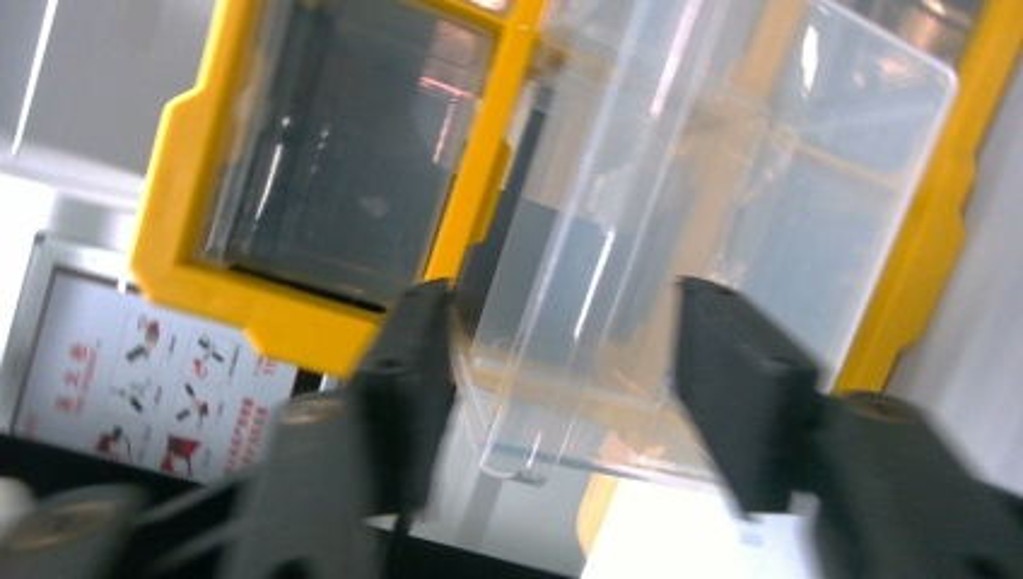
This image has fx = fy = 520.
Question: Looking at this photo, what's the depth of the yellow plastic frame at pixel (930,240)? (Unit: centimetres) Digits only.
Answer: 22.0

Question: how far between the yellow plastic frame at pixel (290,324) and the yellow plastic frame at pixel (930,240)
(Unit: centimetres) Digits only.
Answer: 26.2

